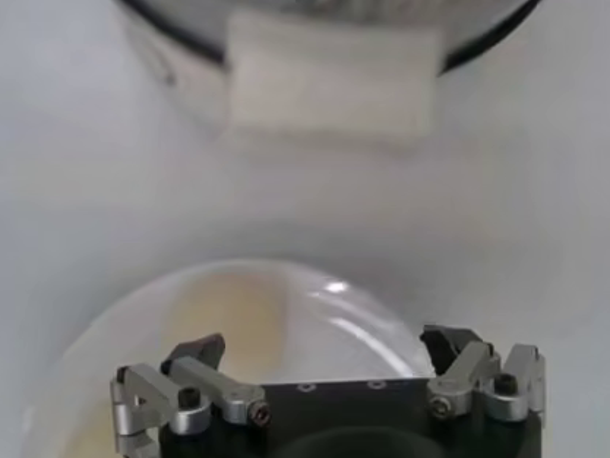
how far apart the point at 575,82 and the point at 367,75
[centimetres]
33.1 centimetres
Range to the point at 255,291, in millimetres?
362 millimetres
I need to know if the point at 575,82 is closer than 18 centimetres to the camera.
no
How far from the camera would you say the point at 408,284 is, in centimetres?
39.9 centimetres
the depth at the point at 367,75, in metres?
0.205 metres
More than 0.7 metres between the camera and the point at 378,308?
no
